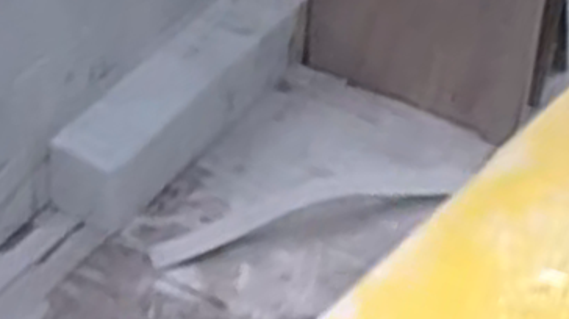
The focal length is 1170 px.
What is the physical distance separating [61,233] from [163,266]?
0.487 feet

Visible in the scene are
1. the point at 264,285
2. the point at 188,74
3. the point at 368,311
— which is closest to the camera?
the point at 368,311

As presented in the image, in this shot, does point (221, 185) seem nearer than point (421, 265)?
No

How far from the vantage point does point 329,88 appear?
165.2 centimetres

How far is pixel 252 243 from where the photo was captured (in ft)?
4.703

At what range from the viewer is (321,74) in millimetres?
1670

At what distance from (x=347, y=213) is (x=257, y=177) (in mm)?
141

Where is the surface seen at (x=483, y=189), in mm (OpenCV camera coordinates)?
(118, 18, 706)

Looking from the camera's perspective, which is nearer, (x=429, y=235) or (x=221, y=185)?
(x=429, y=235)

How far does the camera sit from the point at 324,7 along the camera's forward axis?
164.5 centimetres

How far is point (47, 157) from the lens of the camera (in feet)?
4.751

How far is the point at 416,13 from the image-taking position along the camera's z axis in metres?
1.556

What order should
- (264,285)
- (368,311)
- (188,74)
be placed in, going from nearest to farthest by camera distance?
(368,311) < (264,285) < (188,74)

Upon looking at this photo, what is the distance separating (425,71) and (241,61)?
24.3 centimetres

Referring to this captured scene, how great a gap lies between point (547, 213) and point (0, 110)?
2.728 feet

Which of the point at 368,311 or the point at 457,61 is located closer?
the point at 368,311

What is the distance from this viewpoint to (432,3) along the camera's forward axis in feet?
5.049

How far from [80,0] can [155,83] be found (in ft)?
0.521

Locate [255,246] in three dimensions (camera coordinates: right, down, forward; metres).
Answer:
(-0.035, 0.106, 1.429)

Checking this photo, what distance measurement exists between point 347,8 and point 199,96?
25.3cm

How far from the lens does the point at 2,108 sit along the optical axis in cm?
135.6

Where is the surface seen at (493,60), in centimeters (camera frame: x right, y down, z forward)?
(26.1, -12.4, 150.7)

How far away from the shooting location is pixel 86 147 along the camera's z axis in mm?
1469
